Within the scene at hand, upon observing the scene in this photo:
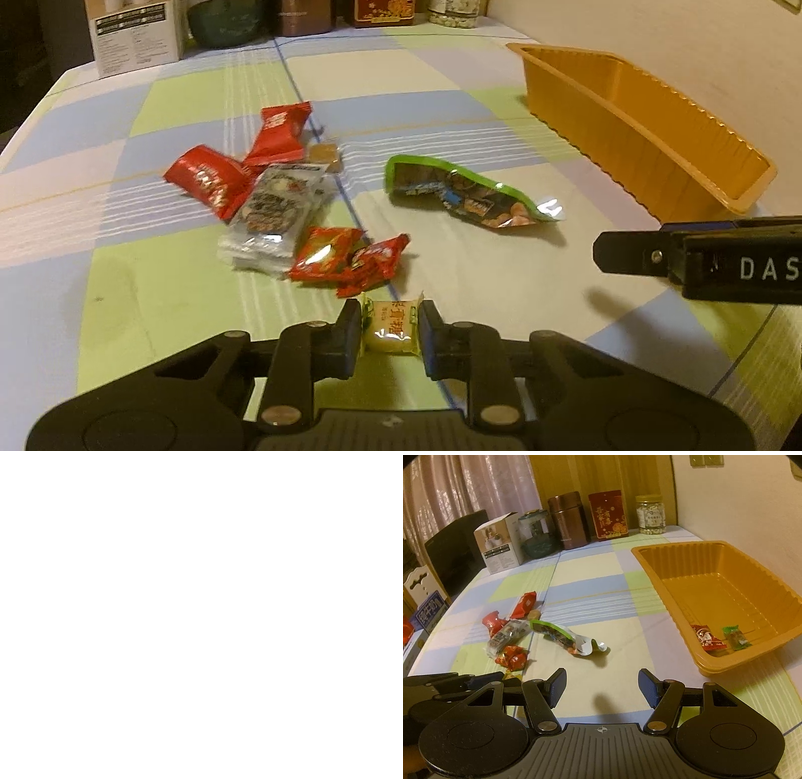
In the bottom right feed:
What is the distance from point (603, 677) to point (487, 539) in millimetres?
587

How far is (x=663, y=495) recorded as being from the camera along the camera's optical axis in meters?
0.540

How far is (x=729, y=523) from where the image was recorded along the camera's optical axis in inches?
12.94

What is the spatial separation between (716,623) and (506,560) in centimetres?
62.0

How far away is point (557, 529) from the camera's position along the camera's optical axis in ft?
1.786

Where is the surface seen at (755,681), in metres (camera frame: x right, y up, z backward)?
(0.175, -0.061, -0.152)

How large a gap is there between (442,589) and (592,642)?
1.077 m

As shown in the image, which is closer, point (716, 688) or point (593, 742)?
point (593, 742)

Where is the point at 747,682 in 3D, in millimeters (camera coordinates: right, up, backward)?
(164, -61, -156)

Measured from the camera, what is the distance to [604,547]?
1.737 ft

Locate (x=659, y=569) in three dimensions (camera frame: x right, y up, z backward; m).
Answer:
(0.108, 0.108, -0.324)

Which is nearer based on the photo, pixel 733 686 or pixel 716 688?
pixel 716 688

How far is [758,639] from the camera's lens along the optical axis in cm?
19.0

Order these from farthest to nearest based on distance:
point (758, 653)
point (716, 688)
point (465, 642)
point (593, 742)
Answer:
point (465, 642) → point (758, 653) → point (716, 688) → point (593, 742)

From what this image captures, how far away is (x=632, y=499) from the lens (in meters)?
0.552

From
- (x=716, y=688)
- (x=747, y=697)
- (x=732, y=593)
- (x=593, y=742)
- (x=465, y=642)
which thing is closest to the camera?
(x=593, y=742)

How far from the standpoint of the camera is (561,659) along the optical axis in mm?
240

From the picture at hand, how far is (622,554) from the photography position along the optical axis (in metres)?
0.466

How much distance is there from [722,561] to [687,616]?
0.176m

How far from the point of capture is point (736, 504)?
0.270 meters

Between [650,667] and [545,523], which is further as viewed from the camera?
[545,523]

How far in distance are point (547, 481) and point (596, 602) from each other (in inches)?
20.71

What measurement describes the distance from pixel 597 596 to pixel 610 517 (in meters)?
0.351
